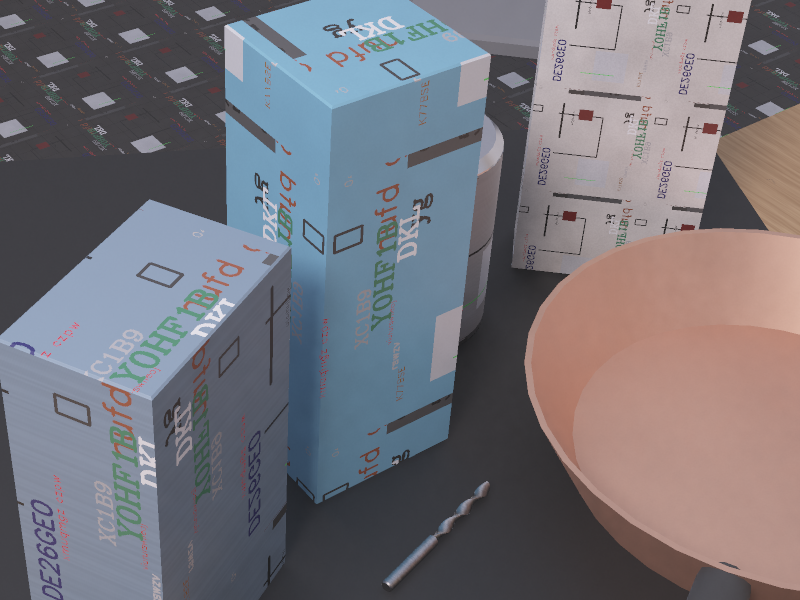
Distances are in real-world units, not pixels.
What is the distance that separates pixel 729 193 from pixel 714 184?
0.011m

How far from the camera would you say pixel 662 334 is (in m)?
0.752

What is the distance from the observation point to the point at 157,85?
269.6 cm

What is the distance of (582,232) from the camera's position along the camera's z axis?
774mm

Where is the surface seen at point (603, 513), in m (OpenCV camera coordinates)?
(0.084, 0.089, 0.620)

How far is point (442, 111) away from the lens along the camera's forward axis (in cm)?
56.3

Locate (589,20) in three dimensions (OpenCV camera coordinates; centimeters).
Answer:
(8.9, -13.1, 69.9)

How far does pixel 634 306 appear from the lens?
2.438 ft

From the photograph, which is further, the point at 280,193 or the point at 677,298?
the point at 677,298

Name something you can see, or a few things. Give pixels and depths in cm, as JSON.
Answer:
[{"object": "box", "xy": [359, 217], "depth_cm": 56.6}]

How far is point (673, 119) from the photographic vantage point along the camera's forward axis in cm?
72.7

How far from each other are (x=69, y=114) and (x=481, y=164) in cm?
204.1

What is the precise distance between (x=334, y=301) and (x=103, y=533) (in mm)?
133

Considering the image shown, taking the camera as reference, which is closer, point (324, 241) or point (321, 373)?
point (324, 241)

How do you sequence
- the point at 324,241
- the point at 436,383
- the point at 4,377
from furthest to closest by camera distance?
the point at 436,383 > the point at 324,241 > the point at 4,377

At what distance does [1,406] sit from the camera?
687 mm

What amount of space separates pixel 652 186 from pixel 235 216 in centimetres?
23.9

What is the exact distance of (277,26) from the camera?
568mm
